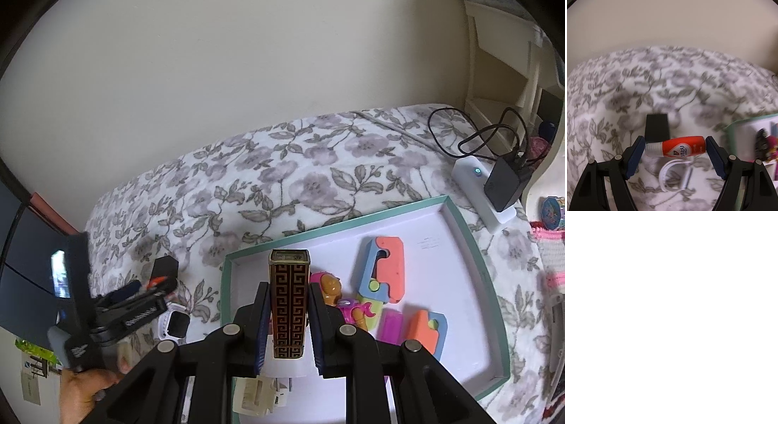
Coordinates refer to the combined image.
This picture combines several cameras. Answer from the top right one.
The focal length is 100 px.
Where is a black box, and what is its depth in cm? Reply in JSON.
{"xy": [657, 127], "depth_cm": 15.7}
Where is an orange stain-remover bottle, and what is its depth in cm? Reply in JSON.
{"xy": [676, 146], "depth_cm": 11.1}
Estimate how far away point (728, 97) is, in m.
0.22
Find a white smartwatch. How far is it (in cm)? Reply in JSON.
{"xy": [674, 175], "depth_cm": 14.3}
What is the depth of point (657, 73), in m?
0.26
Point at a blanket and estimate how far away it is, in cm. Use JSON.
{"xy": [625, 97], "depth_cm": 21.9}
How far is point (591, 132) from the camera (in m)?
0.17
